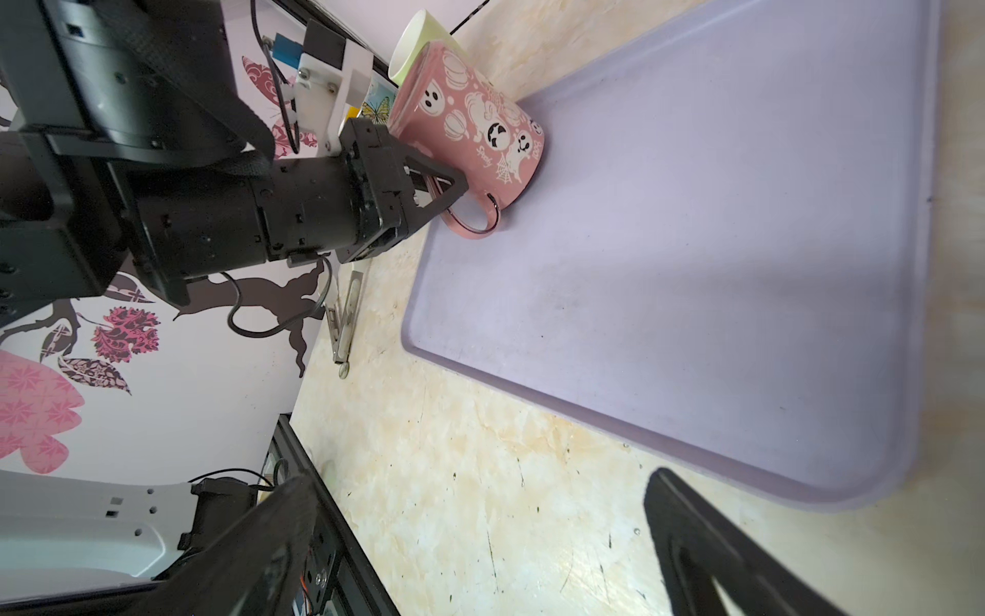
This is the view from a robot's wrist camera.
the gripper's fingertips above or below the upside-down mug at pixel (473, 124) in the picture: Below.
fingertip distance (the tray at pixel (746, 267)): 17.6cm.
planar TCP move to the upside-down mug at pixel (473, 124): 0.8cm left; 7.9cm up.
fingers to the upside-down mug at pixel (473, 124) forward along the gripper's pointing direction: 24.5cm.
